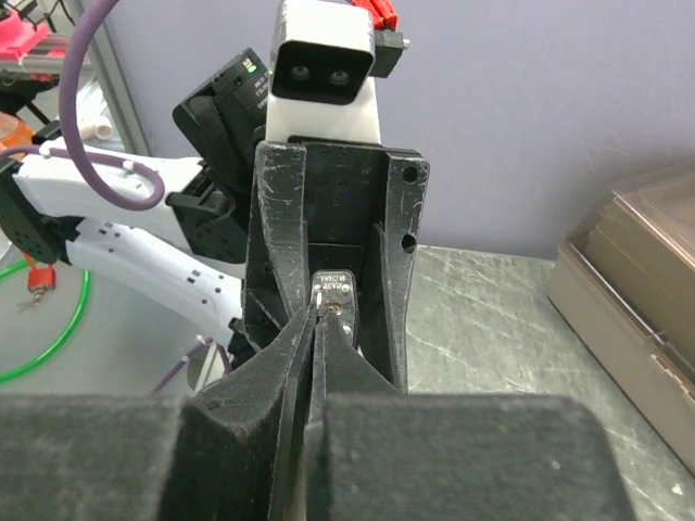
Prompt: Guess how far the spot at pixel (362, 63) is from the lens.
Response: roughly 20 centimetres

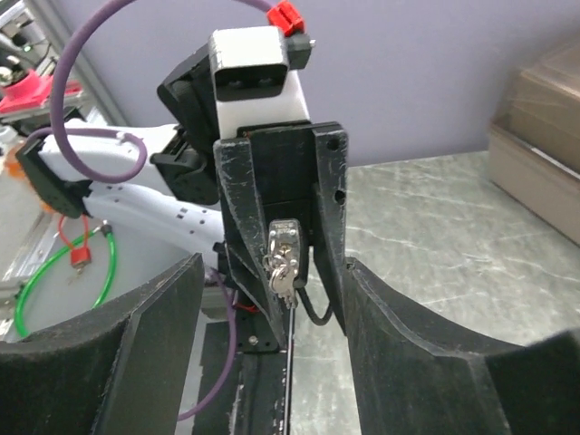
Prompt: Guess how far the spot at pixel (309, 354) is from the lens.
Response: roughly 54 centimetres

